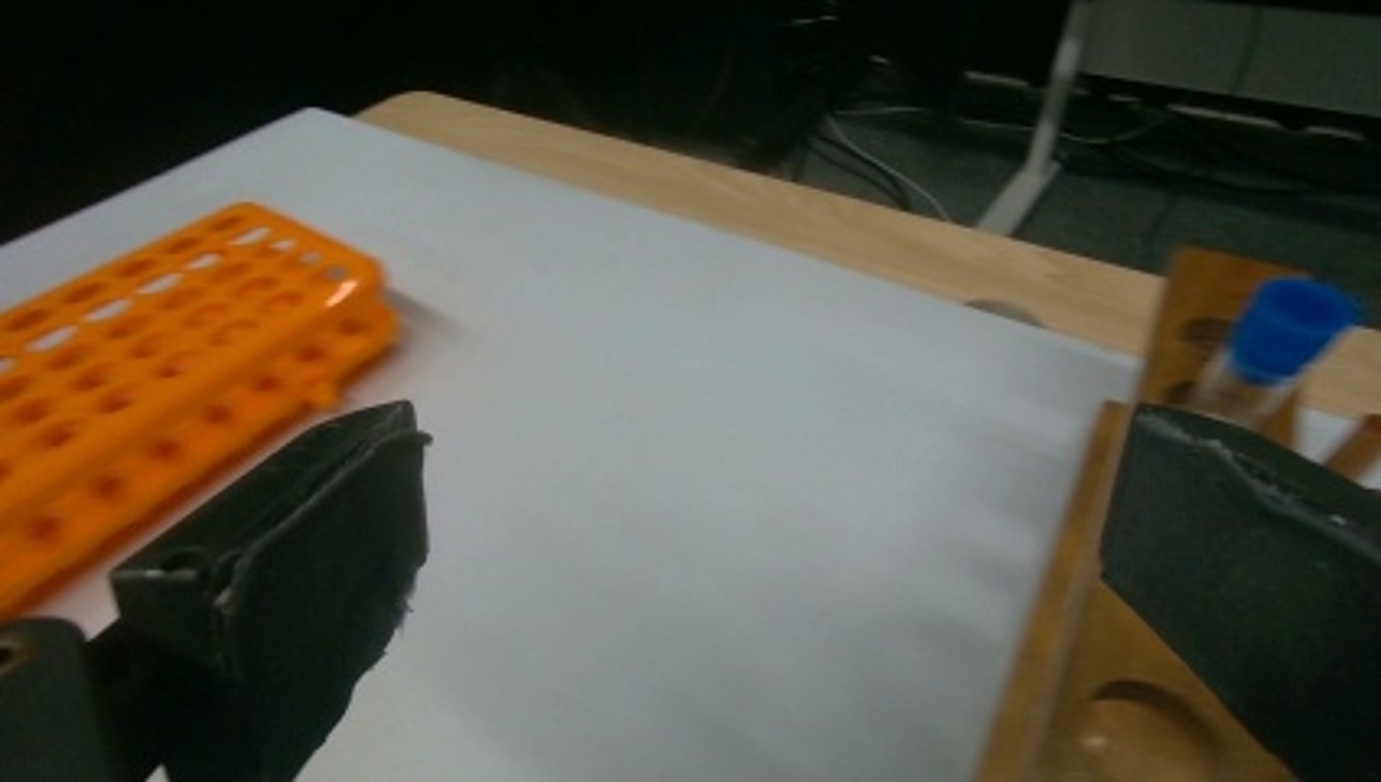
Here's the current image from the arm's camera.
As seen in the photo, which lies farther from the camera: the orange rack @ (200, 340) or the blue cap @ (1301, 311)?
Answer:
I think the orange rack.
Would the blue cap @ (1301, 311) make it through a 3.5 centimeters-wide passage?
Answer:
yes
